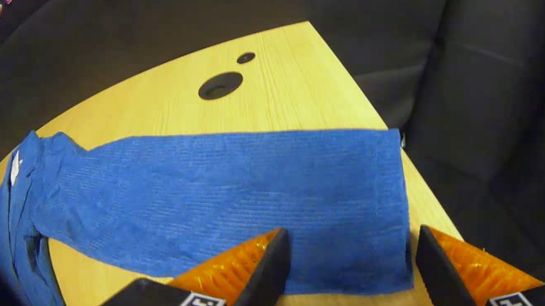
Query: Is pixel x=532, y=157 less than 210 mm from the camera? (Y/N)
Result: N
Query: Is pixel x=144, y=130 less than 400 mm from the camera? (Y/N)
Result: Y
Query: Is pixel x=275, y=180 less than 100 mm from the camera? (Y/N)
Result: N
Query: Is pixel x=479, y=208 less than 200 mm from the camera? (Y/N)
Result: N
